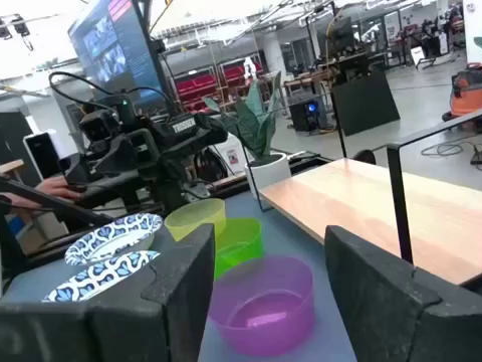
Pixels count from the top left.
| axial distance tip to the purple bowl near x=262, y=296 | 8.6 inches |
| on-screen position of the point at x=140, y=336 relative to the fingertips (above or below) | below |
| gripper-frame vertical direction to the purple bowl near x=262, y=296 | down |
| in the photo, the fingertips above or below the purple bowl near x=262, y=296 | above |
